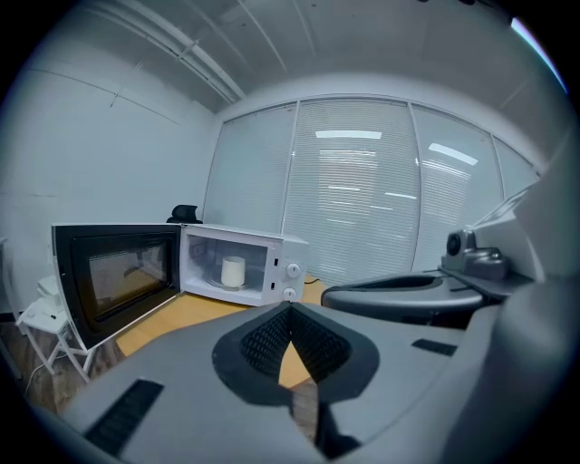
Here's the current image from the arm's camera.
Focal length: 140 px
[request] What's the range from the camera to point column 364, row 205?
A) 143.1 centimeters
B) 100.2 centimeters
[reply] B
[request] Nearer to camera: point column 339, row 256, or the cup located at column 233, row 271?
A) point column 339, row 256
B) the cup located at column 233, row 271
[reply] B
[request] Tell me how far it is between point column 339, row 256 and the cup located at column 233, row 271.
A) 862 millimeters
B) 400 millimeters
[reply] A
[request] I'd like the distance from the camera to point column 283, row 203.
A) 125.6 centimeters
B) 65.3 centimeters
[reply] A
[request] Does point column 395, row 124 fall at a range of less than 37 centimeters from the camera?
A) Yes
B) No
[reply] B
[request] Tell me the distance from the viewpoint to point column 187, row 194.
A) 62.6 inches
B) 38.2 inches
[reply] A
